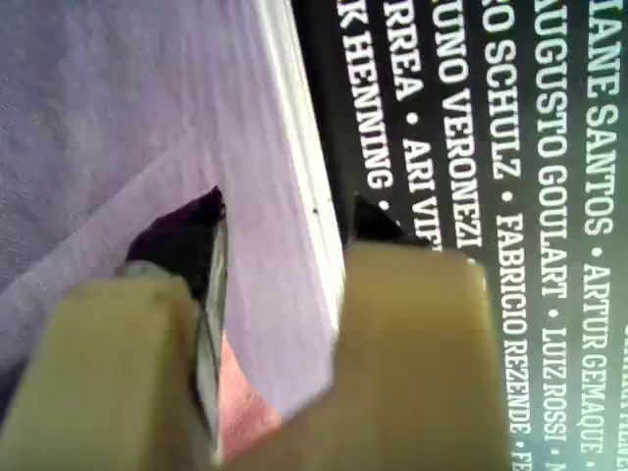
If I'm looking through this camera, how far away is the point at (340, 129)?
Roughly 0.532 m.
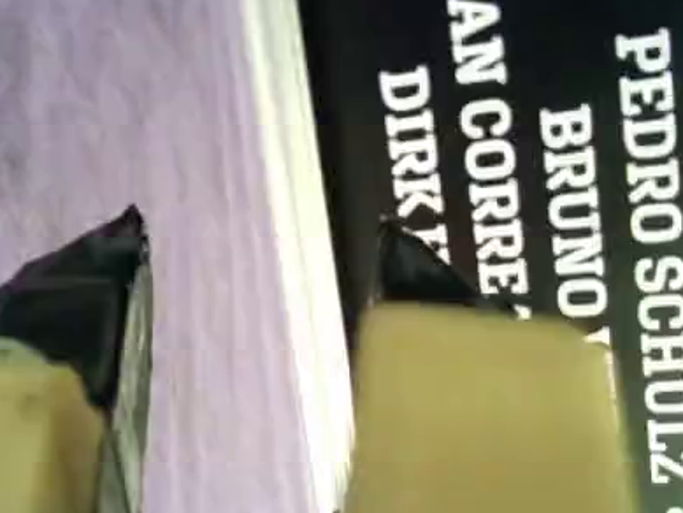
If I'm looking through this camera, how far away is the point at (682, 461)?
Roughly 0.541 m.
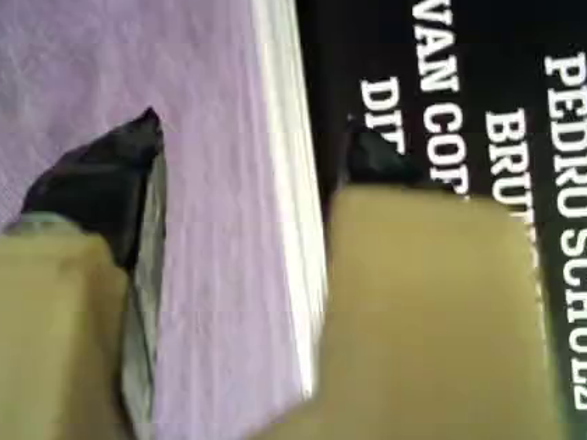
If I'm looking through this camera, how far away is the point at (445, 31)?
Roughly 0.490 m.
